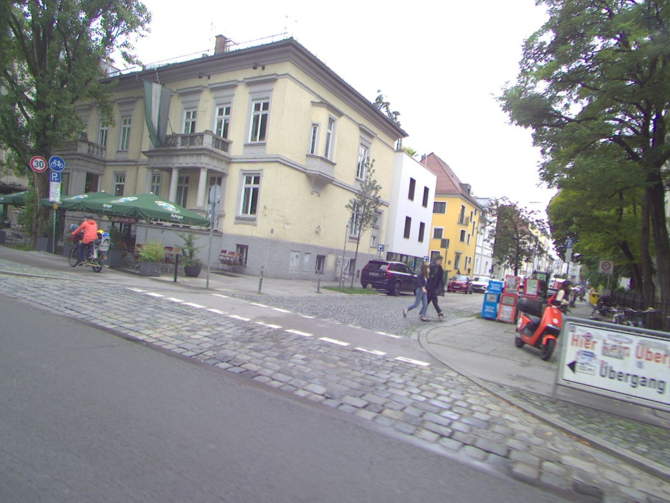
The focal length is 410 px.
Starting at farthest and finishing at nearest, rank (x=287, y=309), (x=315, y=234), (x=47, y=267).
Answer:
(x=315, y=234)
(x=47, y=267)
(x=287, y=309)

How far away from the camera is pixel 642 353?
14.9 ft

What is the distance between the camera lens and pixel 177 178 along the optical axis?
22191mm

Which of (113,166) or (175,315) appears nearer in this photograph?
(175,315)

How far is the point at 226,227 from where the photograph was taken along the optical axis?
2211cm

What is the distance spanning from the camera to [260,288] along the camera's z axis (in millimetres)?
14850

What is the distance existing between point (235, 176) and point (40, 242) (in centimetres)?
907

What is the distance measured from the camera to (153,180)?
2349cm

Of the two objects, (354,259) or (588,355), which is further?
(354,259)

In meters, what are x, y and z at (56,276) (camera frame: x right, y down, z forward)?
(-7.16, 0.62, 10.73)

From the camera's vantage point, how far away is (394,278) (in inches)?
834

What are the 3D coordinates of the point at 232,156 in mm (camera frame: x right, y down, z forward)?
(-5448, -4829, 22162)

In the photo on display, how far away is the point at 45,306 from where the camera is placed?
755 cm

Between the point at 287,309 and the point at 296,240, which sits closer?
the point at 287,309

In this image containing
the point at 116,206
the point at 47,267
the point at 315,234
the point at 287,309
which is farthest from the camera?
the point at 315,234

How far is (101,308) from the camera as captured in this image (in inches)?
305

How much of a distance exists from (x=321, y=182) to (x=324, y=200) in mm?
1210

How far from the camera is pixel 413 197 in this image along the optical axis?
116ft

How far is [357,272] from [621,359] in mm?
23347

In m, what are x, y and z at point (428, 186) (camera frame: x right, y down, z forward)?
(8.59, -5.75, 37.93)

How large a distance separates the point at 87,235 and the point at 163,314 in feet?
25.5

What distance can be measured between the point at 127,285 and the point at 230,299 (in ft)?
8.99

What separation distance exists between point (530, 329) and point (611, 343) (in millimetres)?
4061
